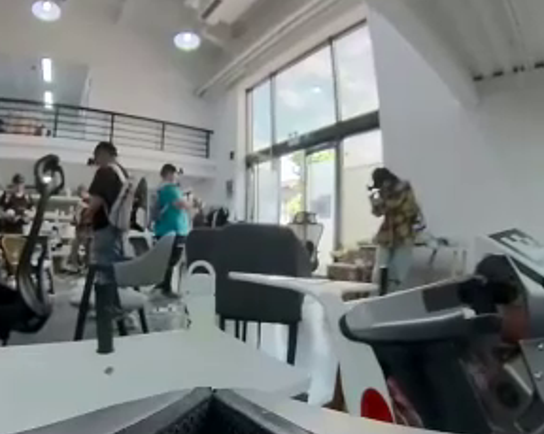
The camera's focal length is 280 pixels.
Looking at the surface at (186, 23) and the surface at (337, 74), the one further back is the surface at (186, 23).
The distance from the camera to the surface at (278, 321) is 3.8 ft.
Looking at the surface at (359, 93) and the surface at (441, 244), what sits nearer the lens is the surface at (441, 244).
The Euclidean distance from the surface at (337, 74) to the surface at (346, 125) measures 3.2 ft.
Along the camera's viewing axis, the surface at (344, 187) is 15.3 ft out.
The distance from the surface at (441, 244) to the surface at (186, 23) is 20.9 ft.
